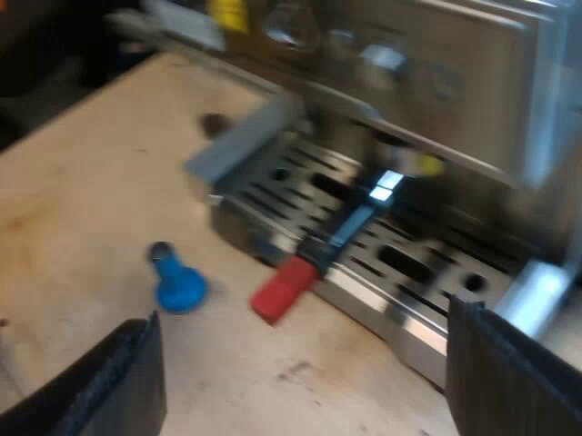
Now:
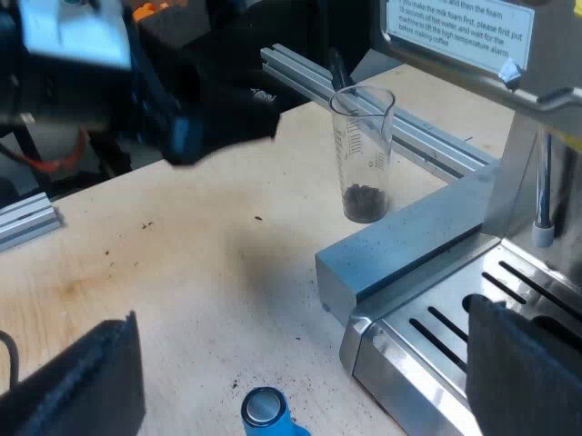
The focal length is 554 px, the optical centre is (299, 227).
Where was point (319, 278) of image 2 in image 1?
[187, 181]
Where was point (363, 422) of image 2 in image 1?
[227, 258]
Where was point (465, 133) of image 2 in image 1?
hidden
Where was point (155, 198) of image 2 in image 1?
[58, 151]
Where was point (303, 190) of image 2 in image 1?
[170, 125]
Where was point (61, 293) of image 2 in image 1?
[6, 230]
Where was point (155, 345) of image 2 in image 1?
[86, 246]
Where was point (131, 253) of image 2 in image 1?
[51, 193]
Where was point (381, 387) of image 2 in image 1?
[232, 234]
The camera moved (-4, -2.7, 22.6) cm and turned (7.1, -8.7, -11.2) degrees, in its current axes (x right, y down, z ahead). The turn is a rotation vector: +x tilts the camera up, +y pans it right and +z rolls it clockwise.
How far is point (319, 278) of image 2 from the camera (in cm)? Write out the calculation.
Same point in image 1: (187, 181)
Lens distortion: small
Without the rotation = (187, 181) rotated by (-7.1, 8.7, 11.2) degrees = (277, 237)
Parallax in x = 277 - 319 = -42 px
Pixels from centre = 277 - 299 = -22 px
Depth = (focal length · move right - pixels from centre · move ahead) / parallax = (554 · (-4) - (-22) · 22.6) / (-42) = (-2216 - (-497.2)) / (-42) = -1718.8 / (-42) = 40.9 cm
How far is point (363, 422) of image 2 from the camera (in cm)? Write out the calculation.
Same point in image 1: (227, 258)
Lens distortion: small
Without the rotation = (227, 258) rotated by (-7.1, 8.7, 11.2) degrees = (299, 320)
Parallax in y = 320 - 422 = -102 px
Pixels from centre = 320 - 227 = 93 px
Depth = (focal length · move down - pixels from centre · move ahead) / parallax = (554 · (-2.7) - 93 · 22.6) / (-102) = (-1495.8 - 2101.8) / (-102) = -3597.6 / (-102) = 35.3 cm
